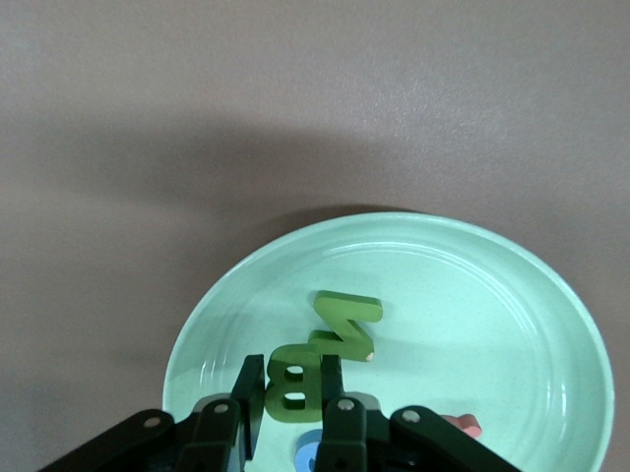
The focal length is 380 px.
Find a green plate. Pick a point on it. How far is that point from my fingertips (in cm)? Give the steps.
Where the fingertips would meet: at (292, 376), depth ≈ 16.4 cm
Green plate: at (484, 334), depth ≈ 17.6 cm
Ahead = object depth − fingertip depth = 17.6 − 16.4 = 1.2 cm
Right of the fingertips ≈ 8.8 cm
Down from the fingertips ≈ -1.5 cm
Distance = √(ahead² + right² + down²) = √(1.2² + 8.8² + (-1.5)²) = 9.0 cm
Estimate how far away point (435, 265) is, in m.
0.17
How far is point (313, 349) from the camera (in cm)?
15.2
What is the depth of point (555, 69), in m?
0.15
